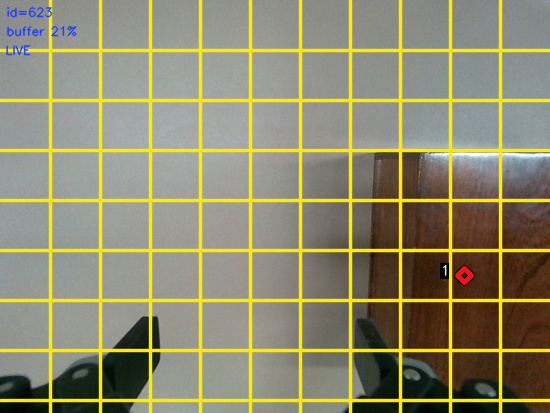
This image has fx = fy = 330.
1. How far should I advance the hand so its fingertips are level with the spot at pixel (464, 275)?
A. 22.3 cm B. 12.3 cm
A.
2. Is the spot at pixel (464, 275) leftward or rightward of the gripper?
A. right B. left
A.
